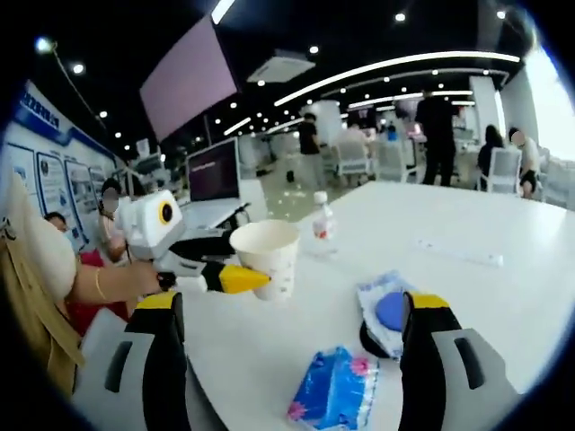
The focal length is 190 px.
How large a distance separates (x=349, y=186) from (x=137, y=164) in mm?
4397

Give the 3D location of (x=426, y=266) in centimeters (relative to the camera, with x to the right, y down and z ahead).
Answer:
(31.4, 12.7, 34.9)

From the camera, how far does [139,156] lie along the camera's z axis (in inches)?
119.74

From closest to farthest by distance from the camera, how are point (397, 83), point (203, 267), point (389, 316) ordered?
point (203, 267)
point (389, 316)
point (397, 83)

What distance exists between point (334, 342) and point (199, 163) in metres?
0.795

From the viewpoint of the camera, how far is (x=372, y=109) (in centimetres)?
279.5

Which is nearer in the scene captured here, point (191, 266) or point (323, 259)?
point (191, 266)

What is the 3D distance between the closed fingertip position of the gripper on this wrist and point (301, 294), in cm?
29.1

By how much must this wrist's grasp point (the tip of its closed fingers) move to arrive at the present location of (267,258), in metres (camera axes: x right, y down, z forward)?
(-0.034, -0.012, 0.047)

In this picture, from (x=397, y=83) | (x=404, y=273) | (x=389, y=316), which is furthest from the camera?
(x=397, y=83)

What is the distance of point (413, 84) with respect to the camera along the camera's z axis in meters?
3.710

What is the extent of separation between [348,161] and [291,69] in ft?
6.304

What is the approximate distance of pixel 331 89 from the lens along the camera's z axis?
454.3cm

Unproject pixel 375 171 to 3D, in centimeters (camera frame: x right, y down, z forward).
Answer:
(126.3, -60.2, 263.2)

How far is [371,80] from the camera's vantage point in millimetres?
3895

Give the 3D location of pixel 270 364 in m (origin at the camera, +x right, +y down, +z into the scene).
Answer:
(-0.033, 0.248, 0.236)

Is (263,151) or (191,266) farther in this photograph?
(263,151)

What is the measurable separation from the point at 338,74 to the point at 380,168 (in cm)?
267.9

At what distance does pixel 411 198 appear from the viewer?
723 mm

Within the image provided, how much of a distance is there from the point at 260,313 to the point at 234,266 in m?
0.234

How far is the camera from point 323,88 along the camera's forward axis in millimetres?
4552

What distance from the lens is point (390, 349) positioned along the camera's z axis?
178 millimetres

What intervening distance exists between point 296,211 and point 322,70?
3.251m

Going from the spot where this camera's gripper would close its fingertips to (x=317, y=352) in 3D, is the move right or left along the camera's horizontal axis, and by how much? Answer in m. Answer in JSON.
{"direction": "right", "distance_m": 0.030}

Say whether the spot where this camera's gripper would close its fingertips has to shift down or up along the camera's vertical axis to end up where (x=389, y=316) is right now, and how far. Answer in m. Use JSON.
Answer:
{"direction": "down", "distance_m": 0.115}

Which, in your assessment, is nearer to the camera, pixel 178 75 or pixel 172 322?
pixel 172 322

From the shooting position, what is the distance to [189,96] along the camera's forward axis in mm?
523
